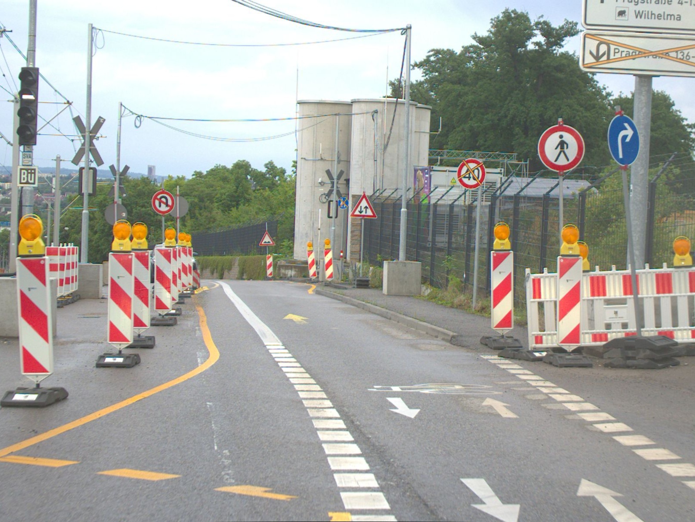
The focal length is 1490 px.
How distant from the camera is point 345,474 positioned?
9280mm

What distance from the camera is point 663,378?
16.1m

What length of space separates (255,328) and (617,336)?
6.95 metres

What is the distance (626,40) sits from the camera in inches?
743

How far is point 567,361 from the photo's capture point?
1766 centimetres

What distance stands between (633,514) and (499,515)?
760mm

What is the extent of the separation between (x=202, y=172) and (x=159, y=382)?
22.6 m

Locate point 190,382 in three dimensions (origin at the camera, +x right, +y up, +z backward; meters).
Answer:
(-1.57, -1.20, -14.89)

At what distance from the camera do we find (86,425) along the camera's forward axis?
455 inches

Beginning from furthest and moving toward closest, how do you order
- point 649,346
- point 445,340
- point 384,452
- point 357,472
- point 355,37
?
1. point 355,37
2. point 445,340
3. point 649,346
4. point 384,452
5. point 357,472

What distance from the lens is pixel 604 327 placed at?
18.6m

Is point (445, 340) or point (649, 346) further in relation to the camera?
point (445, 340)

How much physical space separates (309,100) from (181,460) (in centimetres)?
6754

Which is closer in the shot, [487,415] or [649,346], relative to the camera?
[487,415]

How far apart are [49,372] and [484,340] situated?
8.06 meters

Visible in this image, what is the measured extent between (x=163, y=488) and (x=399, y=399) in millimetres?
5089

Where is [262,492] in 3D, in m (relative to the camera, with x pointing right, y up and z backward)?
(-0.50, -1.34, -8.69)

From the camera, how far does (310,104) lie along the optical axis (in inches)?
3027

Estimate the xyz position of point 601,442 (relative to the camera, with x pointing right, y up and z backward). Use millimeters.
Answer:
(1862, -1322, -10938)

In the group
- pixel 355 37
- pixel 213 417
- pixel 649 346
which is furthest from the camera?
pixel 355 37

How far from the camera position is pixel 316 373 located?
16.1 meters

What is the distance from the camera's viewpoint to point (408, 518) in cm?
801

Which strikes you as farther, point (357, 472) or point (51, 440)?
point (51, 440)
